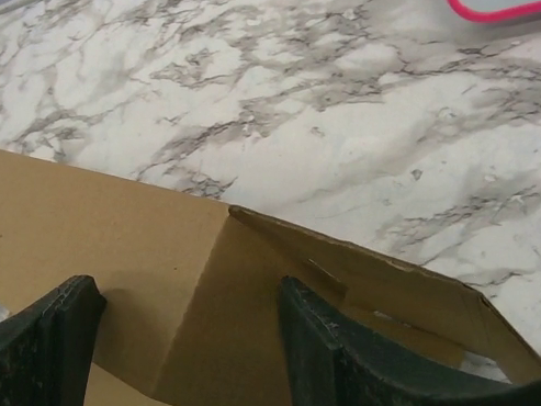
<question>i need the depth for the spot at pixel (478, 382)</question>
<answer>74 millimetres</answer>
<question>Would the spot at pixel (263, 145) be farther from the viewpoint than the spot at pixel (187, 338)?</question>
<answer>yes</answer>
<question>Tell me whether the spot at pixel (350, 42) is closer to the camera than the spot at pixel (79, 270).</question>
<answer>no</answer>
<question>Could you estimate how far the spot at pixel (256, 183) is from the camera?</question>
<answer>367 millimetres</answer>
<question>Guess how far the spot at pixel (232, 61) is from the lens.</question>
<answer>424 millimetres</answer>
